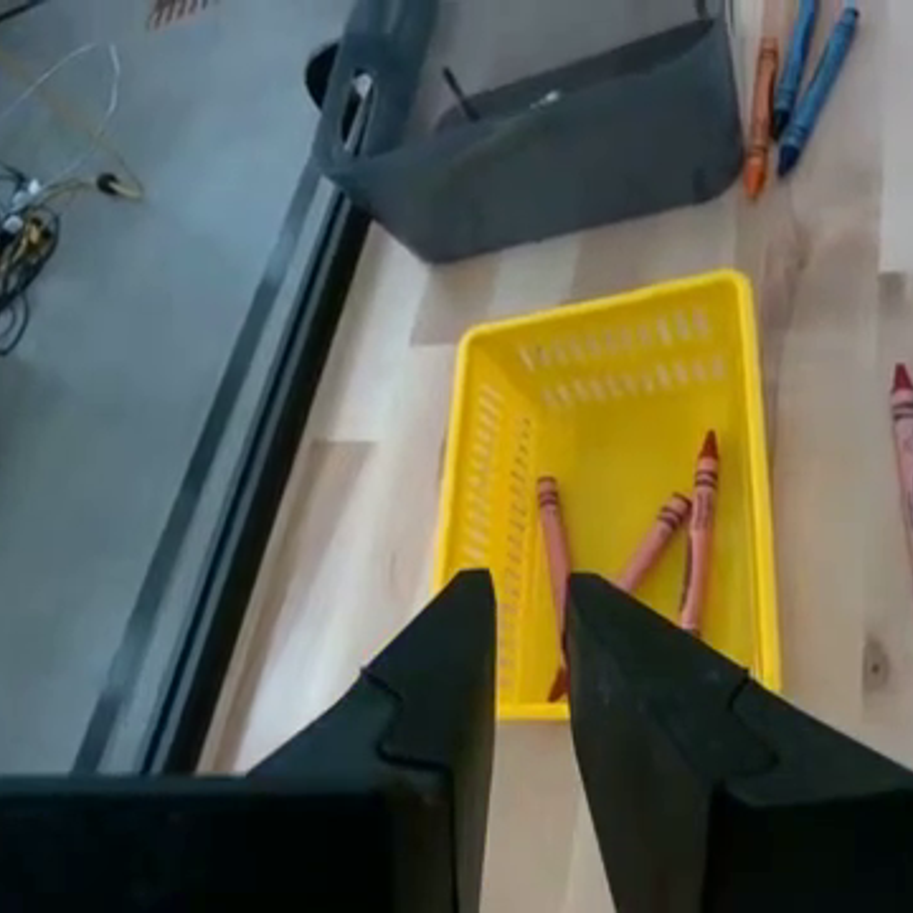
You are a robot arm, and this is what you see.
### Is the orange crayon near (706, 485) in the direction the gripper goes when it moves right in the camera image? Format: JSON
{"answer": "yes"}

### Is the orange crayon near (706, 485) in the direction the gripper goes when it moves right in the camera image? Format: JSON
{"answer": "yes"}

